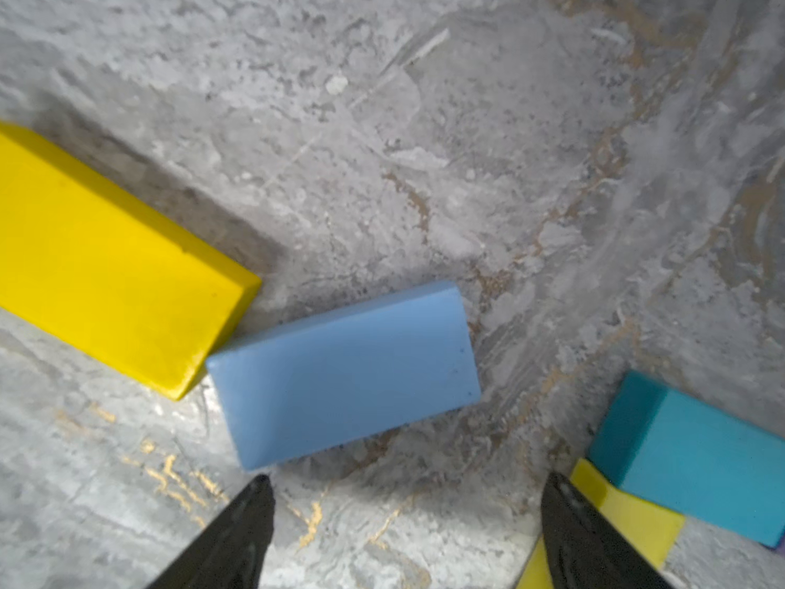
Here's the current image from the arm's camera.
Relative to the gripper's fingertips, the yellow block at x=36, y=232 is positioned eight centimetres left, seven centimetres up and zero centimetres forward.
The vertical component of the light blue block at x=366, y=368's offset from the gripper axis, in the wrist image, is four centimetres up.
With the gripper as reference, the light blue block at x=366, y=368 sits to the left.
